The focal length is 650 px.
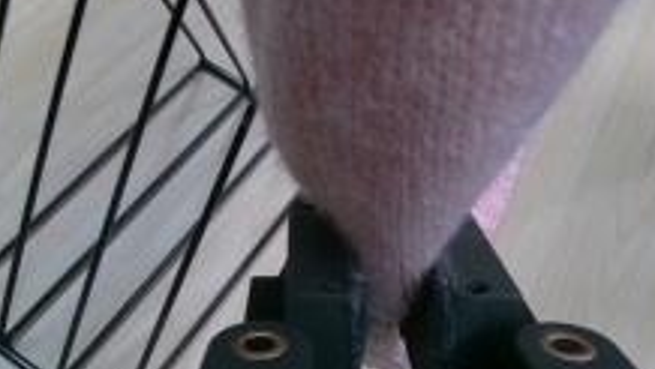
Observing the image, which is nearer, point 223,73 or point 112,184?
point 112,184

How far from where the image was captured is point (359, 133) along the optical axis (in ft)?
0.256

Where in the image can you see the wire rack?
(106, 184)

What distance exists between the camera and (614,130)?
1.402ft

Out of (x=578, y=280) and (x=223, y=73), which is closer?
(x=578, y=280)

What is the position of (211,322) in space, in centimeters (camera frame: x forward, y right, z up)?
(30.7, -5.5, -6.6)

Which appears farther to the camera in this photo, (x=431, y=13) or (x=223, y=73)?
(x=223, y=73)

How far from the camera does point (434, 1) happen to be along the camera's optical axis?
0.064m

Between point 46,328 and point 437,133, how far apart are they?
10.49 inches

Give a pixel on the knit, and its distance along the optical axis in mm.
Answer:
(416, 94), 72 mm

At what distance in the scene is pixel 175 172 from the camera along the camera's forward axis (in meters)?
0.346

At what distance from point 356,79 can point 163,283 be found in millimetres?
262

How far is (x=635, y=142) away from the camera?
42.6 cm

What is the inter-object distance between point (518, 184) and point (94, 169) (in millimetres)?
239

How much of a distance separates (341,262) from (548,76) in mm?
36

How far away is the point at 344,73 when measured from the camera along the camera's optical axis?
7.3 cm

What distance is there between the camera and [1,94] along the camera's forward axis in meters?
0.352

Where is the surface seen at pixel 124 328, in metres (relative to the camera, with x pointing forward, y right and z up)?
(0.298, -0.094, -0.067)

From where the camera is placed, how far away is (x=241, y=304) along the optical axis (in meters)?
0.314
